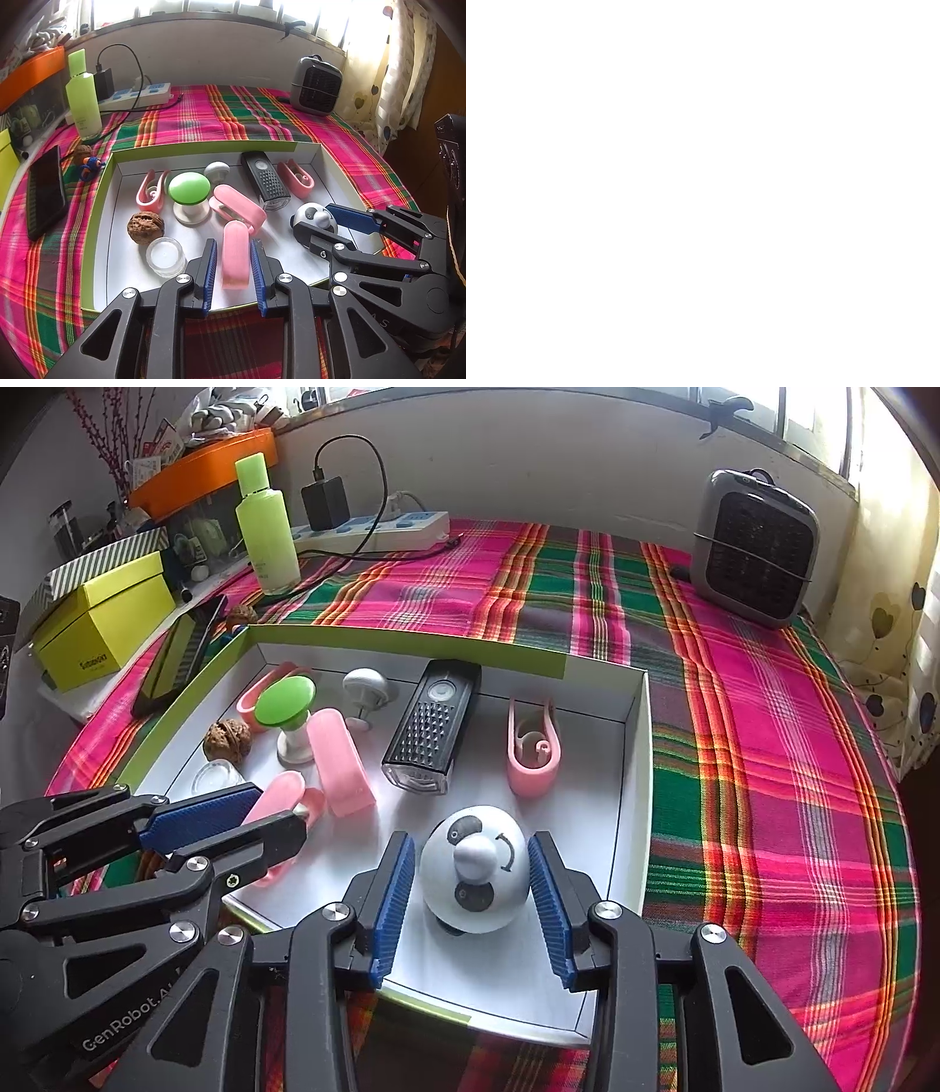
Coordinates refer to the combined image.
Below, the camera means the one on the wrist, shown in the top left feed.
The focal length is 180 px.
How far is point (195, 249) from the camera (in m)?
0.14
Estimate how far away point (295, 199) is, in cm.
18.2
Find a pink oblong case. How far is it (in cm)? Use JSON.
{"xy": [235, 256], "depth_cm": 11.3}
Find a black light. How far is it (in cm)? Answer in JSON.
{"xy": [265, 181], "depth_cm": 16.1}
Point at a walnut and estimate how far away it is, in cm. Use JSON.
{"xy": [145, 227], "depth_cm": 11.6}
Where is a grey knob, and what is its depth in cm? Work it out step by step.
Location: (217, 171)
Endpoints: (211, 162), (224, 180)
Size in pixels = sqrt((224 - 211)^2 + (180 - 162)^2) = 22 px
Physical size ≈ 2.2 cm
Distance from the camera = focal length * physical size / size in pixels = 180 * 2.2 / 22 = 18.0 cm
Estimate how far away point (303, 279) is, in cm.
12.9
